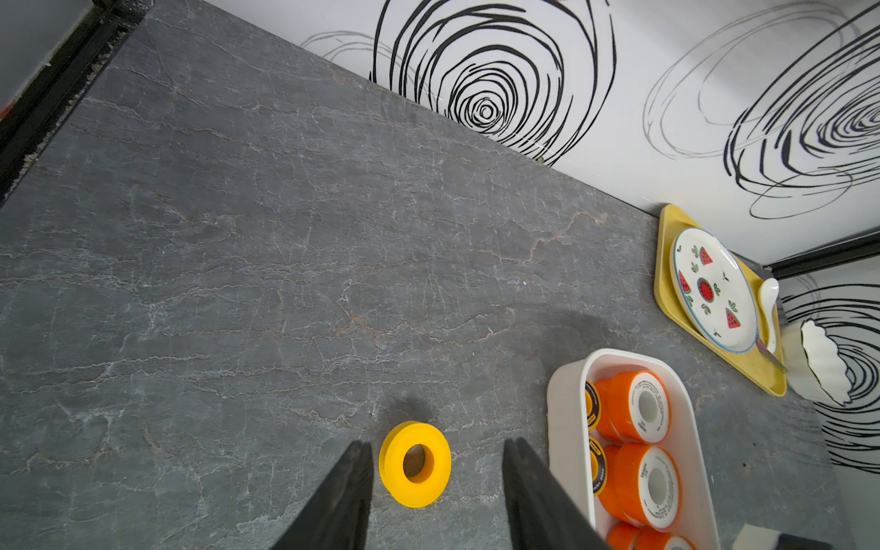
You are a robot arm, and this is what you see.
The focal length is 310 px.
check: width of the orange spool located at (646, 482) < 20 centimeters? yes
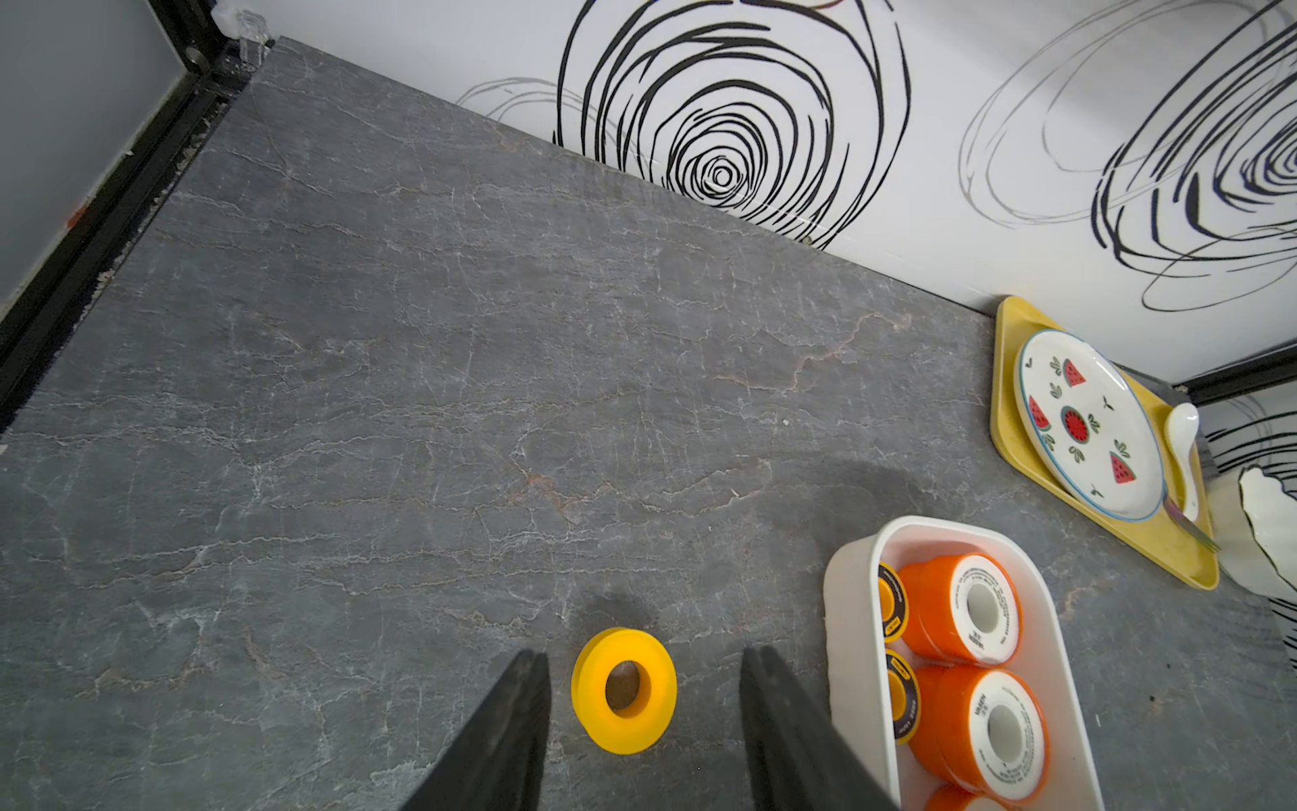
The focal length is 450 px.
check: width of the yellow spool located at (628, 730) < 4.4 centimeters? no
